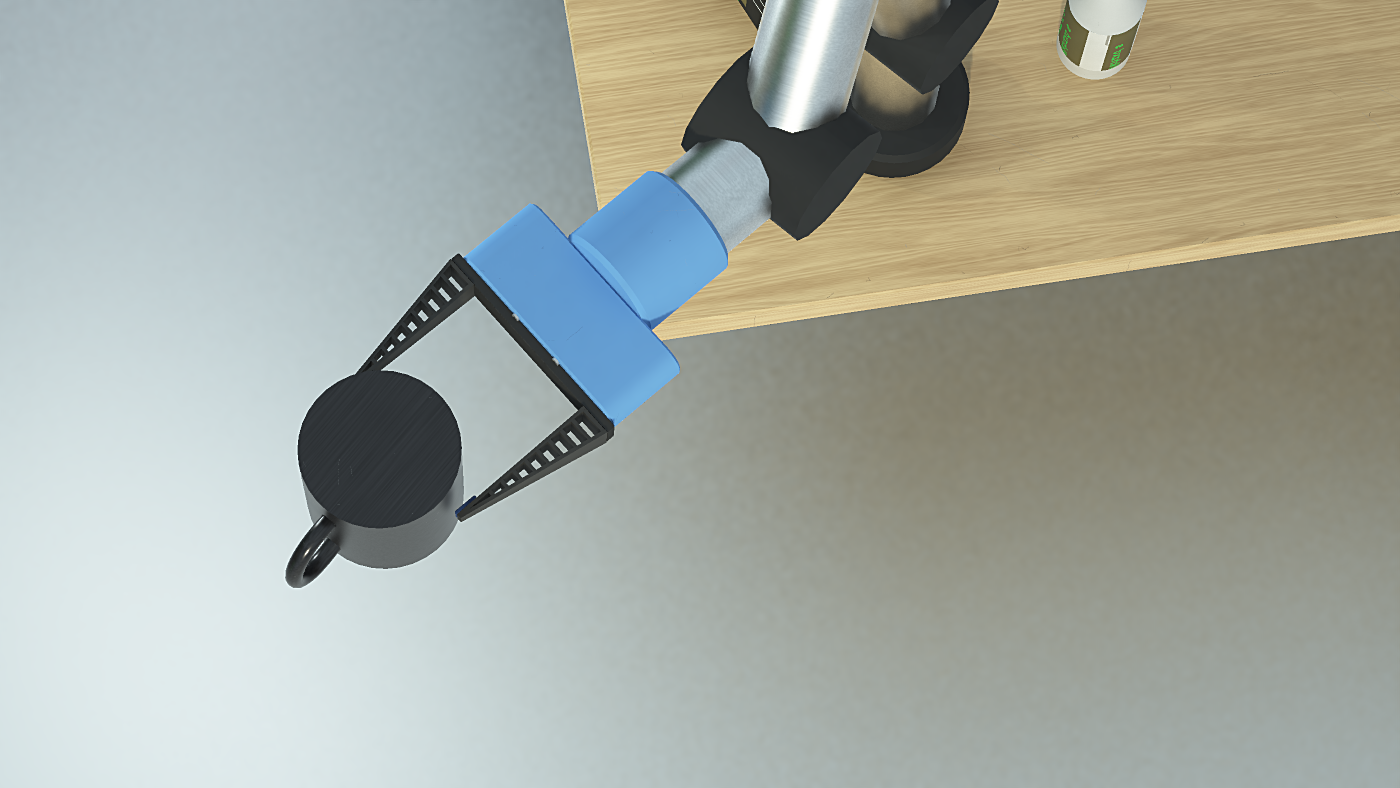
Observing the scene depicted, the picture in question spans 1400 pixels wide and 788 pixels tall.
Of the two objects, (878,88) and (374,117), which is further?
(374,117)

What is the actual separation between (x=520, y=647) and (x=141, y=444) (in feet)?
1.216

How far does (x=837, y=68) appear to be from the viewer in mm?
2069

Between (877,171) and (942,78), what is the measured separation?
0.137 meters

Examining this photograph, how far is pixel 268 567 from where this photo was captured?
3146 mm

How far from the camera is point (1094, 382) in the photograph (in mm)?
3208

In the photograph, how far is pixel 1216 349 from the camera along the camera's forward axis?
321.9cm

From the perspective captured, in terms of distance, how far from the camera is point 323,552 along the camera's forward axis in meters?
2.077

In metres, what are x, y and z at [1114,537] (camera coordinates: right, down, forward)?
(0.353, 0.122, 3.166)

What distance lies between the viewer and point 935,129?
2.479m

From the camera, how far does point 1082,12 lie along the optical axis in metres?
2.446

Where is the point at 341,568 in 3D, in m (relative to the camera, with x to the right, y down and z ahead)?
(-0.303, 0.147, 3.147)

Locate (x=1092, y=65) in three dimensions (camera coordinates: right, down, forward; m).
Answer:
(0.264, -0.221, 2.507)

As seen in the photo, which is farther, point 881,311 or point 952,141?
point 881,311

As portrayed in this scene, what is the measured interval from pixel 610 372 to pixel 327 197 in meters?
1.219

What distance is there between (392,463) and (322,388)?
1190mm

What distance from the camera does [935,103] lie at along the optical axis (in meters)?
2.480

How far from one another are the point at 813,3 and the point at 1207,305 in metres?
1.256

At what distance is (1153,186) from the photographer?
8.223 ft

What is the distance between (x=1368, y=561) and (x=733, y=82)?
1240 millimetres

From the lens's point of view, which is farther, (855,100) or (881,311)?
(881,311)
